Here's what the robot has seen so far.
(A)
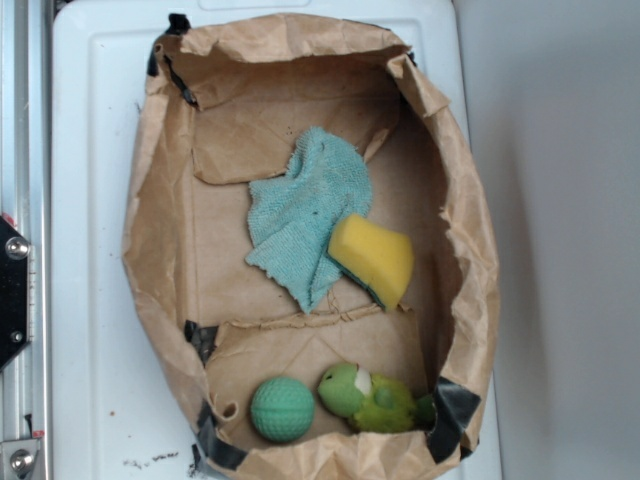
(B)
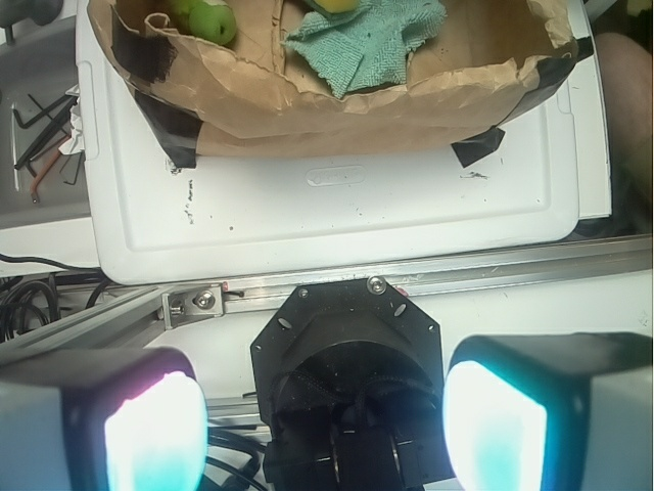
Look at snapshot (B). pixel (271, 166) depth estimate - 11 inches
